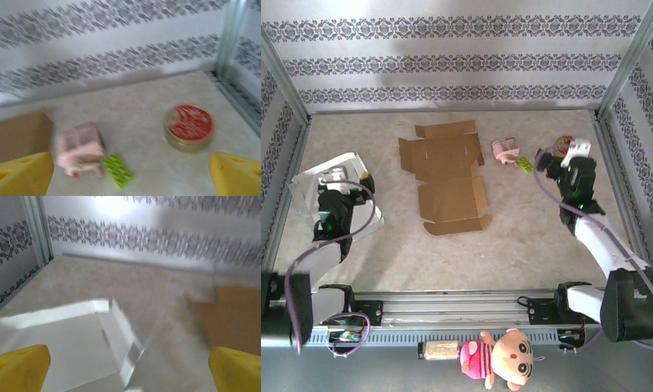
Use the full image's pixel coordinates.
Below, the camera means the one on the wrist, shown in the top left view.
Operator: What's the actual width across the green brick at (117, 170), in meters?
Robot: Best guess: 0.031m.
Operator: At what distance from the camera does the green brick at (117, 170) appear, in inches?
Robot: It's about 11.6in away.
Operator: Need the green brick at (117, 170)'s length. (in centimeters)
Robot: That's around 6.2cm.
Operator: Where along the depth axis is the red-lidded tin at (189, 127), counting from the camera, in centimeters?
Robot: About 30.8cm from the camera.
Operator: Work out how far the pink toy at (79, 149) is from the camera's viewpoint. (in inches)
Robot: Around 11.4in.
